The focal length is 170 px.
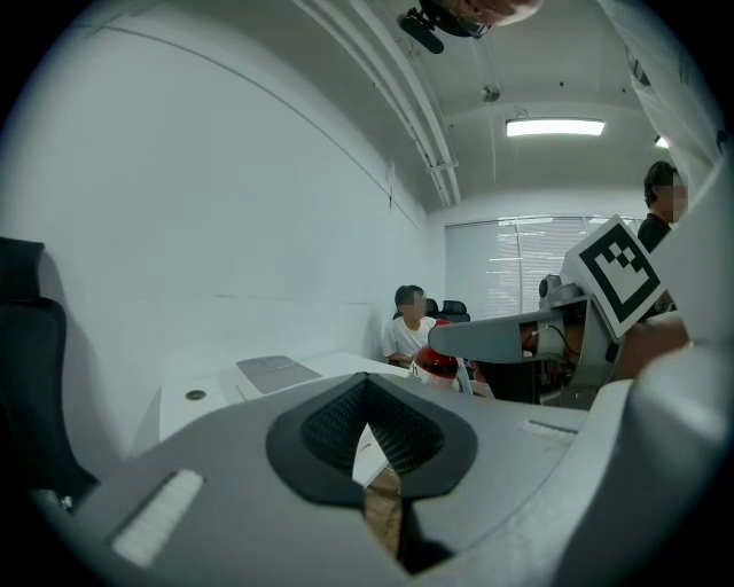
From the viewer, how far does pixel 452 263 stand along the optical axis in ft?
8.31

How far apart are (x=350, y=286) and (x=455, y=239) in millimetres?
2203

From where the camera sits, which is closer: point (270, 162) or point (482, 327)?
point (482, 327)

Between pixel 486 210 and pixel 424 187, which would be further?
pixel 424 187

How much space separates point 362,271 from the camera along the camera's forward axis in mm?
1279

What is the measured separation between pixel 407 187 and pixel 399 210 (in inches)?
23.85

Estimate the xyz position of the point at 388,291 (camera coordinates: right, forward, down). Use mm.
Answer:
(202, 1595, 12)

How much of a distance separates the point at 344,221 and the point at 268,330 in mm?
810

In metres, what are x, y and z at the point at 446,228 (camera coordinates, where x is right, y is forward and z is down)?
(1.321, 2.618, -1.021)

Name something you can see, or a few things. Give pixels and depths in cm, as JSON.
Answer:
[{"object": "red cap", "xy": [435, 365], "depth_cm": 15.3}]

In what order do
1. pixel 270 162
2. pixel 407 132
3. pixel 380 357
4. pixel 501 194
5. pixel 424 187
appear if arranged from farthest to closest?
pixel 424 187 → pixel 501 194 → pixel 407 132 → pixel 380 357 → pixel 270 162

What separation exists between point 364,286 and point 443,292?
5.674 ft

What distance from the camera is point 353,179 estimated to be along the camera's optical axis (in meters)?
1.17

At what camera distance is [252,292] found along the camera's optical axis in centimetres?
64.4

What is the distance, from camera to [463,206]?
244.0 cm

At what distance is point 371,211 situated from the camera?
4.471 ft

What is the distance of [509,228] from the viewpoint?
207.8cm

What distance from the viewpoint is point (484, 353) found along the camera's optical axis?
0.11m
